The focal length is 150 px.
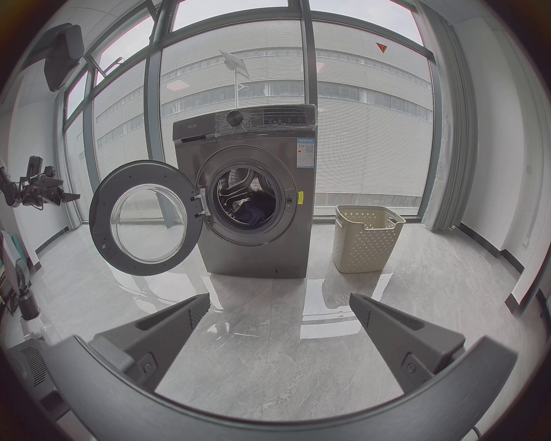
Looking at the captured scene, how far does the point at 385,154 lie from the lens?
1.14m

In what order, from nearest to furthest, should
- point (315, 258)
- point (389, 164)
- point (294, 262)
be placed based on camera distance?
point (294, 262)
point (315, 258)
point (389, 164)

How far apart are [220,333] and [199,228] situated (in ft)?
1.53

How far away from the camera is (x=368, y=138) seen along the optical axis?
1.09m

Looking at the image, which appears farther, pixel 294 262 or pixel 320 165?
pixel 320 165

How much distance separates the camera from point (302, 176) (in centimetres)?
55.7

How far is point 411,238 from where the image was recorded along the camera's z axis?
1.09 meters

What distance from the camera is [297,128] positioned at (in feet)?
1.55

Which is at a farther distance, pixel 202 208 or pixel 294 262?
pixel 294 262

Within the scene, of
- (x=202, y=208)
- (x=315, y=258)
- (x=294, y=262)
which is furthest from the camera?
(x=315, y=258)

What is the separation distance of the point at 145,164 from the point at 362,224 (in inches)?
36.65

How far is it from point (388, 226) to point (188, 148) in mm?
1169

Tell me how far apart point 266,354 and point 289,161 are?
0.74 m

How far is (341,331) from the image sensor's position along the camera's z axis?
1.673 ft

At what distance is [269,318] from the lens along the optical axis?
23.49 inches

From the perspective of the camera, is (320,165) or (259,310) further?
(320,165)

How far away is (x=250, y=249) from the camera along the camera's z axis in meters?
0.73

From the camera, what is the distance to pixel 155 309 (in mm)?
574

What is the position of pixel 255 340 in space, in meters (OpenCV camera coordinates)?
(-0.084, 0.488, 0.503)

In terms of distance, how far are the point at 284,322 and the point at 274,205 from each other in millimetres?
527

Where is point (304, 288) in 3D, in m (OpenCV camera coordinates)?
(0.149, 0.365, 0.749)

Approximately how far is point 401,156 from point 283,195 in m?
1.42

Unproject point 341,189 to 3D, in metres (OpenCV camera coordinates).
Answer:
(0.620, -0.288, 1.326)
